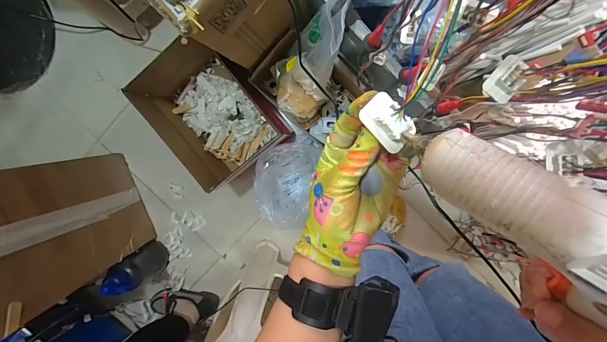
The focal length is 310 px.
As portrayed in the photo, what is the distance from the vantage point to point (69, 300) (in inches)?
41.77

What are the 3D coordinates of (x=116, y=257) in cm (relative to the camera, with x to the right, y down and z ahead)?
(-55.8, 25.8, 91.4)

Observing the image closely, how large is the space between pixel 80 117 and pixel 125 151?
247 millimetres

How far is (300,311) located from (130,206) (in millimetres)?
970

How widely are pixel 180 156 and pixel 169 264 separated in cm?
50.7

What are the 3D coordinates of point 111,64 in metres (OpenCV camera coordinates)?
(-0.678, -0.376, 1.081)

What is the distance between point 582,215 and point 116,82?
1.287 m

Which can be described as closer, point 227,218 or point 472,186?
point 472,186

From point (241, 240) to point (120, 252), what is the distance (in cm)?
37.1

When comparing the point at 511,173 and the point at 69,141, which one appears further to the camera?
the point at 69,141

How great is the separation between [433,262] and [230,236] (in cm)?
70.1

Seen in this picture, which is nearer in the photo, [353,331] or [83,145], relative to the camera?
[353,331]

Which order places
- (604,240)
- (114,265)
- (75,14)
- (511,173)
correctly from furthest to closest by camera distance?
(75,14), (114,265), (511,173), (604,240)

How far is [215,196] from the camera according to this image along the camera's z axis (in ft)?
3.412

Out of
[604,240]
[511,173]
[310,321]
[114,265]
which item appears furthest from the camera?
[114,265]

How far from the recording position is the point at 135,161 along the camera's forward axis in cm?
108.4

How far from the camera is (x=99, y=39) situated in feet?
3.435

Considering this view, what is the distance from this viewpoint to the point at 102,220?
2.958 ft

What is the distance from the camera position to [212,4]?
0.453m

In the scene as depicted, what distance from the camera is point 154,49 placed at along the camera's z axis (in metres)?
1.073

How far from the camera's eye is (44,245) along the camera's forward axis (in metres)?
0.722

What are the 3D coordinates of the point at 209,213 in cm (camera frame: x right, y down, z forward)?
(-33.3, 15.1, 108.4)

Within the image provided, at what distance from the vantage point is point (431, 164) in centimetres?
19.0
